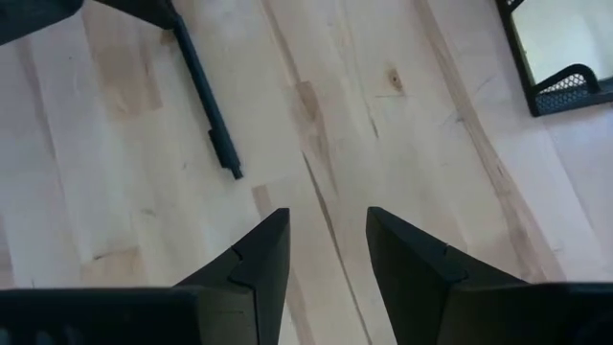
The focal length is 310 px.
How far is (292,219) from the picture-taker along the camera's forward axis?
219mm

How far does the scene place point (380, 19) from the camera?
0.784 ft

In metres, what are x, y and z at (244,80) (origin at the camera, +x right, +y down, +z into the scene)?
(-0.045, -0.069, 0.233)

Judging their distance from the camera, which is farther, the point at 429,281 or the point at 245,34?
the point at 245,34

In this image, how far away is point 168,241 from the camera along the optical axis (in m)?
0.217

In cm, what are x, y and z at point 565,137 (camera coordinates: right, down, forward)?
(19.1, -2.5, 22.4)

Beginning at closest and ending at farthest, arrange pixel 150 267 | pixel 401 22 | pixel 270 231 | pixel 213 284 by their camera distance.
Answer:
pixel 213 284, pixel 270 231, pixel 150 267, pixel 401 22

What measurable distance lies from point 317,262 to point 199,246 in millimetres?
83

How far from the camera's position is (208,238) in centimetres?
21.7

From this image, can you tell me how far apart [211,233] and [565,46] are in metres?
0.298

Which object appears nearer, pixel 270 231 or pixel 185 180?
pixel 270 231

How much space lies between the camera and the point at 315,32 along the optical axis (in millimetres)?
238

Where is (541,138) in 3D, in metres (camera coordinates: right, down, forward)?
(0.173, -0.024, 0.225)

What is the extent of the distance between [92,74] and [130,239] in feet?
0.426

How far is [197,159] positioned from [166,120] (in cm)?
3.9

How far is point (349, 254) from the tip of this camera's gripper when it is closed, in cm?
11.4

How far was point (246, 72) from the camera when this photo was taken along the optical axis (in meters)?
0.234

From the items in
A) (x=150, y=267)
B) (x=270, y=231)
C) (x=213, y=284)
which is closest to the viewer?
(x=213, y=284)

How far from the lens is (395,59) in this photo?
0.769ft

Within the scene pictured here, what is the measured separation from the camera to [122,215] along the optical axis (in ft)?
0.722

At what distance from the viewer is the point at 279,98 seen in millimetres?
231

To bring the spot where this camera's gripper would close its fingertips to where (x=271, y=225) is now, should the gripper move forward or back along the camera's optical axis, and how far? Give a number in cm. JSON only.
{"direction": "back", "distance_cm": 2.1}

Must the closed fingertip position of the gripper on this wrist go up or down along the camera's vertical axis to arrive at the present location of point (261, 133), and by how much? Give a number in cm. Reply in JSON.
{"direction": "up", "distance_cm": 4.6}

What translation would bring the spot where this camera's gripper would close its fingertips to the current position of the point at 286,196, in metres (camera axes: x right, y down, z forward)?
(-0.023, 0.000, 0.112)

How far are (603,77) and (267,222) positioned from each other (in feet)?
0.933

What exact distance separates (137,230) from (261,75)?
0.143m

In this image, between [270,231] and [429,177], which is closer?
[270,231]
